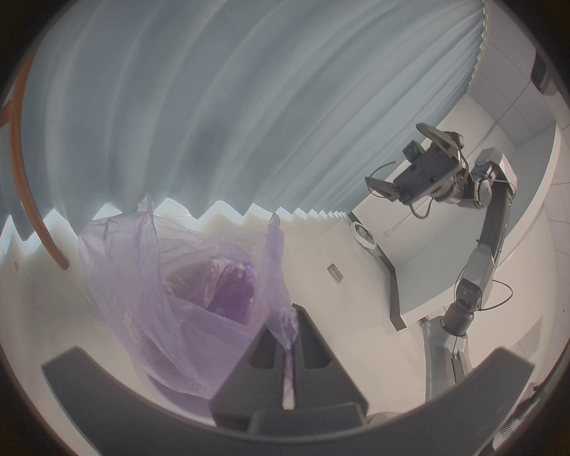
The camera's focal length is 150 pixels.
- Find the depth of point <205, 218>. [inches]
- About 22.3 inches.
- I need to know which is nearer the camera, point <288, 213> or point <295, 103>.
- The closer one is point <295, 103>.
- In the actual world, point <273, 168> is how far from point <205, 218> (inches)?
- I get 12.8 inches.
